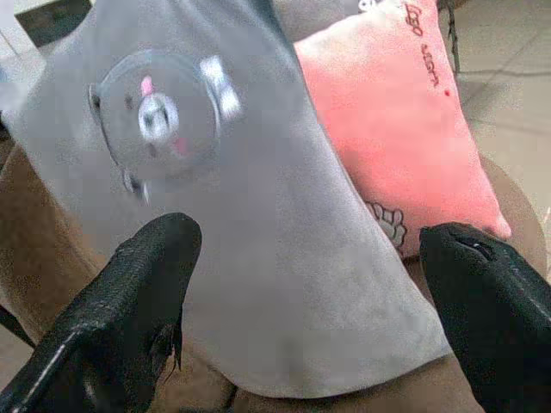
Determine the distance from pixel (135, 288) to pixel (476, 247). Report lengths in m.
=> Around 0.073 m.
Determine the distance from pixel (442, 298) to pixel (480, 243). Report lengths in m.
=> Around 0.020 m.
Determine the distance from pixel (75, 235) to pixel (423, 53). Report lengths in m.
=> Around 0.467 m.
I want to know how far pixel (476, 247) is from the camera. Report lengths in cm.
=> 8.0 cm, roughly.
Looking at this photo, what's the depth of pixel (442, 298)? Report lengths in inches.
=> I'd estimate 3.7 in.
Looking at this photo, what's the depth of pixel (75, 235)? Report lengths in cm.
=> 37.0 cm.
